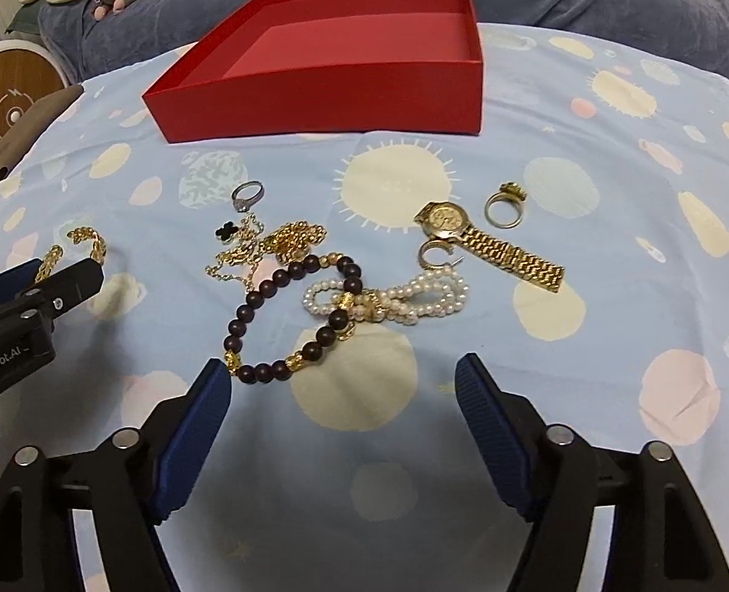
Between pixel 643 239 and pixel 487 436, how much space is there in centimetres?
15.1

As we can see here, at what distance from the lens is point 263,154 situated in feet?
0.744

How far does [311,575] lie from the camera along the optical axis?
110 millimetres

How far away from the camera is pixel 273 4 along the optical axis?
336mm

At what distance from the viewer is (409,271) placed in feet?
0.563

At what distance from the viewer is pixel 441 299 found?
15.7 cm

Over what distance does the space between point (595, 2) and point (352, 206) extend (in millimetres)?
785

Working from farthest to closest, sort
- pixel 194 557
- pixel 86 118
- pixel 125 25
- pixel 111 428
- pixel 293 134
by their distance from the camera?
pixel 125 25 → pixel 86 118 → pixel 293 134 → pixel 111 428 → pixel 194 557

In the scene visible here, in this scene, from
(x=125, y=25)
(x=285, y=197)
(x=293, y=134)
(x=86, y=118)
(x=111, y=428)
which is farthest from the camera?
(x=125, y=25)

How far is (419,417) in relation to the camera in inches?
5.40

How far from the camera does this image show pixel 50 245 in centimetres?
21.8

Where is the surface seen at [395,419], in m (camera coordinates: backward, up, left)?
(-0.138, -0.047, -0.012)

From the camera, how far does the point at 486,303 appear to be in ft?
0.520

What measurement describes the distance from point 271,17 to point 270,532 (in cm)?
48.2

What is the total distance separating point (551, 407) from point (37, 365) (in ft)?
0.621

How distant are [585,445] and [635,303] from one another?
11.2 centimetres

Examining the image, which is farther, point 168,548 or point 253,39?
point 253,39

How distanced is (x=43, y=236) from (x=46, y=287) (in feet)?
0.559

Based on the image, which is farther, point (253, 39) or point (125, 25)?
point (125, 25)

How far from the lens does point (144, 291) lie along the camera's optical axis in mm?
184

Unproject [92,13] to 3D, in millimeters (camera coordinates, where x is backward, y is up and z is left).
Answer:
(-714, 887, 866)

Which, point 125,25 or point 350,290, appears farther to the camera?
point 125,25

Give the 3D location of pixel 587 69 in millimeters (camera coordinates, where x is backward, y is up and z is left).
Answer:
(-246, 191, -201)
